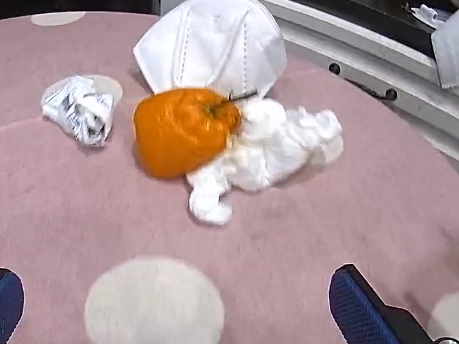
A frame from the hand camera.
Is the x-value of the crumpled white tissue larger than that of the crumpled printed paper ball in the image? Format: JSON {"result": "yes"}
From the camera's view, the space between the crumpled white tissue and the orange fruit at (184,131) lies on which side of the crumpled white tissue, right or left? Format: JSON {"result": "left"}
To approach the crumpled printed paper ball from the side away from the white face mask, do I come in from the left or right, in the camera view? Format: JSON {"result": "left"}
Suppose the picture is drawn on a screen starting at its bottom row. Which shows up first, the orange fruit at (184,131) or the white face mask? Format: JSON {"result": "the orange fruit"}
